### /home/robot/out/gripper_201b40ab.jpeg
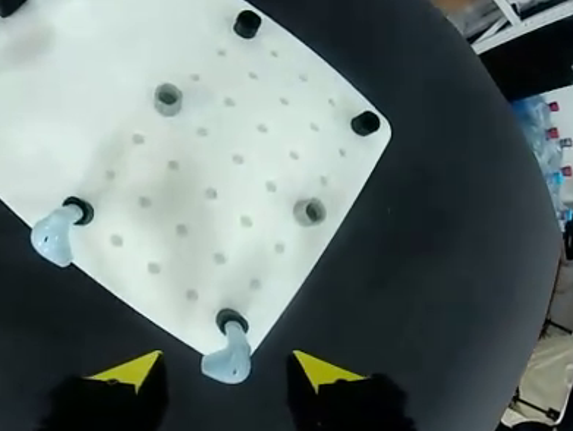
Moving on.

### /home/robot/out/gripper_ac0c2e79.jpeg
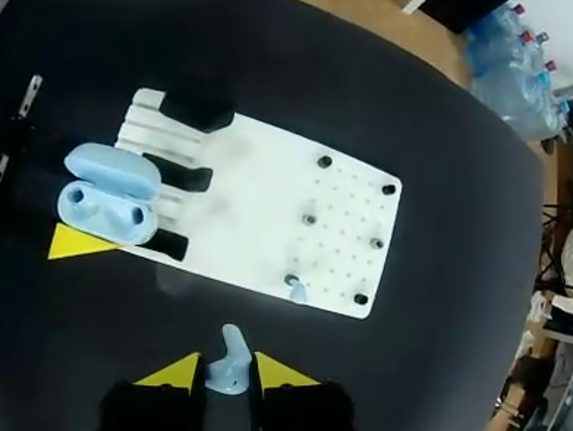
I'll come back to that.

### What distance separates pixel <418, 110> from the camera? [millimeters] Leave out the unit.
359

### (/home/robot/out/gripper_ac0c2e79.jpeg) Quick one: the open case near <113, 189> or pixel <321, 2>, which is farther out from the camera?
pixel <321, 2>

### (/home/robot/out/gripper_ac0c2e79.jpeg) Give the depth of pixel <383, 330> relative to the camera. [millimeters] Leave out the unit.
327

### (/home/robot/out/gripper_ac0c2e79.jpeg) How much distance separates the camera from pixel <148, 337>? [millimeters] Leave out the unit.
258

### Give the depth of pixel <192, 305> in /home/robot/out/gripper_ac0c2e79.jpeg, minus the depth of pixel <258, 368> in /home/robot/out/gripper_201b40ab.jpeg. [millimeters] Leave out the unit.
130

